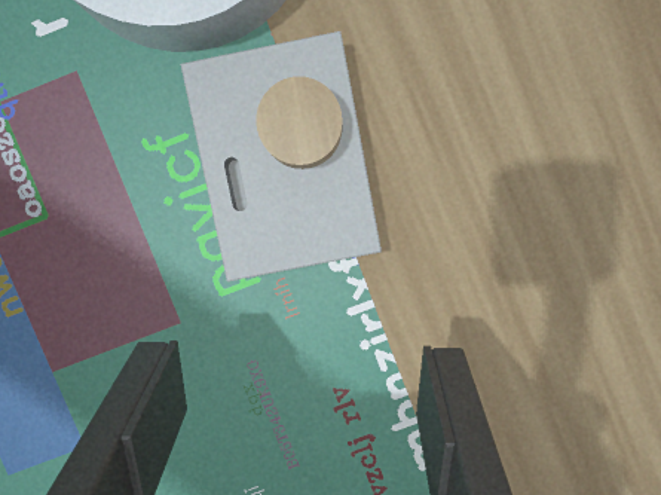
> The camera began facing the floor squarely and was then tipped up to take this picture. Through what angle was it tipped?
2°.
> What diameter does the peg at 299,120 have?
2.7 centimetres.
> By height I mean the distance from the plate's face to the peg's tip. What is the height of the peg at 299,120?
1.1 centimetres.
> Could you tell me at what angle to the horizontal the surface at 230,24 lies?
90°.
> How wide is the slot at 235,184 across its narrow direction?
0.5 centimetres.
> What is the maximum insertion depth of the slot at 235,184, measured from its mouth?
0.7 centimetres.
